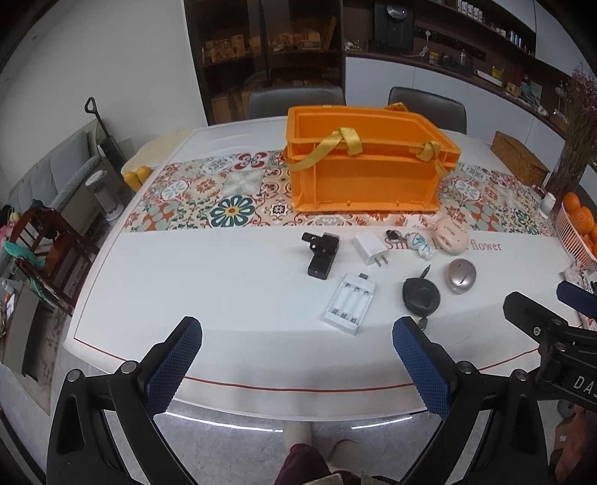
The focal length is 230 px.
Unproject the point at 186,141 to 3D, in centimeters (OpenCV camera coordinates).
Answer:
(-40.5, -37.1, 72.0)

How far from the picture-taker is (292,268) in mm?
340

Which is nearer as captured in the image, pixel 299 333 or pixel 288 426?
pixel 299 333

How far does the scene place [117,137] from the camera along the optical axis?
1482 mm

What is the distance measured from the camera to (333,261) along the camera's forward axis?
1.131ft

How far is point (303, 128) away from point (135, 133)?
6.343 feet

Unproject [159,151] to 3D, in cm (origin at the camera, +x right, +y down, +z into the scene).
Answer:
(-97.1, -65.4, 132.5)

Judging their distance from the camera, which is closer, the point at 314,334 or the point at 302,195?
the point at 314,334

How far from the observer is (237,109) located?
1314 mm

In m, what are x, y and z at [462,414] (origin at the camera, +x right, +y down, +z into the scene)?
(0.050, 0.051, 0.041)

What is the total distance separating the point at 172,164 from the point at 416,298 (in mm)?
711

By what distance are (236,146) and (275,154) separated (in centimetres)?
14.4

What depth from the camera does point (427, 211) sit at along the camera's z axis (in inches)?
16.12

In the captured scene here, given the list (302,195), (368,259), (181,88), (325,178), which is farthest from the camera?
(181,88)

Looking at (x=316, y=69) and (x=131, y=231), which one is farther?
(x=316, y=69)

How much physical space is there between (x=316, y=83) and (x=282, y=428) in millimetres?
1801

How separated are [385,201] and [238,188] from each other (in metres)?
0.30

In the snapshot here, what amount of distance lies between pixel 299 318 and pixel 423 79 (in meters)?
1.40

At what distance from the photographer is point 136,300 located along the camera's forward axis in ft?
1.02

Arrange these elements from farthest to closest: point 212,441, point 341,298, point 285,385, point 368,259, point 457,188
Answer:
point 212,441
point 457,188
point 368,259
point 341,298
point 285,385

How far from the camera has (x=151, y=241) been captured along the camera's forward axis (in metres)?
0.40

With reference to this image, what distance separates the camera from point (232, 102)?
1.26 m

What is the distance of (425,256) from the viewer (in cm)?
33.0
